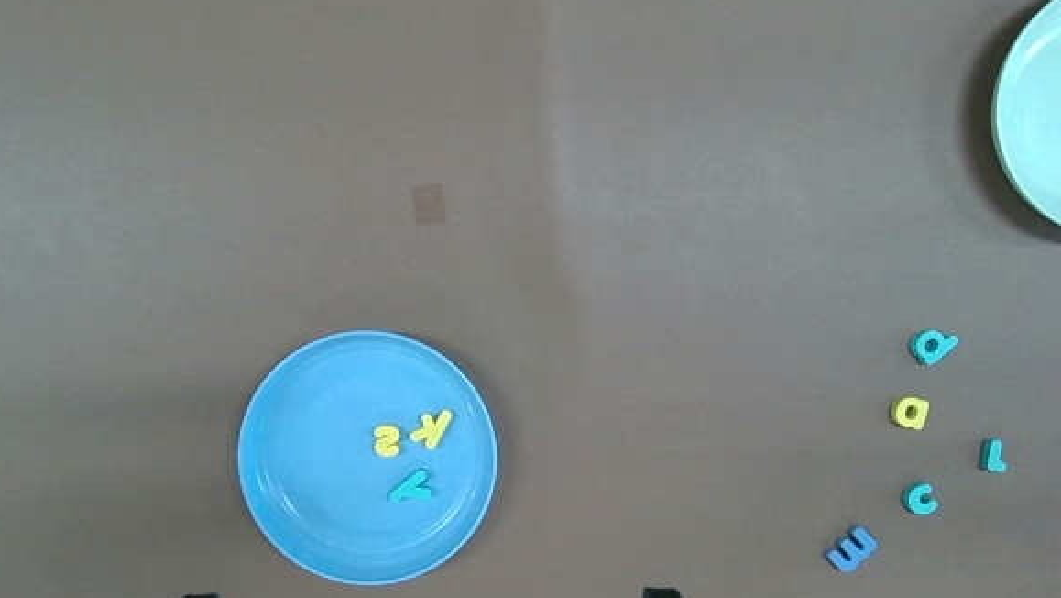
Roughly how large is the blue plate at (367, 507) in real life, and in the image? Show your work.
Physical span: about 19.6 cm
Edge pixels: (239, 457), (495, 457)
Span in the image = 495 - 239 = 256 px
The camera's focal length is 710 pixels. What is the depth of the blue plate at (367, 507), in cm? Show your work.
Distance from the camera = focal length * physical span / span in the image = 710 * 19.6 / 256 = 54.4 cm
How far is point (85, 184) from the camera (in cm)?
54.3
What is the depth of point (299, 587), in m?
0.574
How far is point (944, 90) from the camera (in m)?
0.548
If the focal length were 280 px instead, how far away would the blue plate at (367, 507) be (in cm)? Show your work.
Distance from the camera = focal length * physical span / span in the image = 280 * 19.6 / 256 = 21.4 cm
